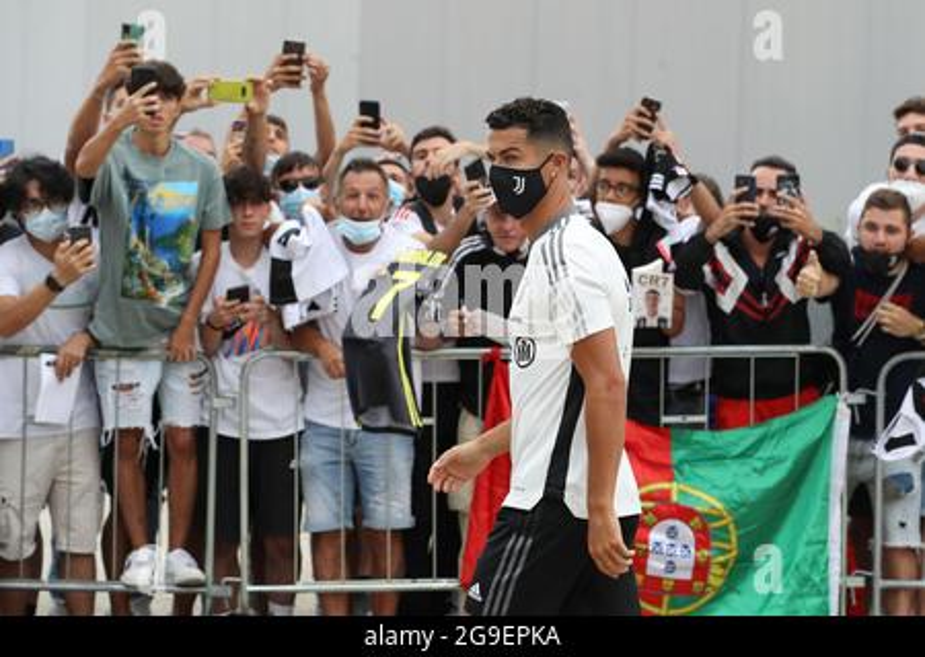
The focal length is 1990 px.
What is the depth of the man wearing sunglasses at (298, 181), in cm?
972.7
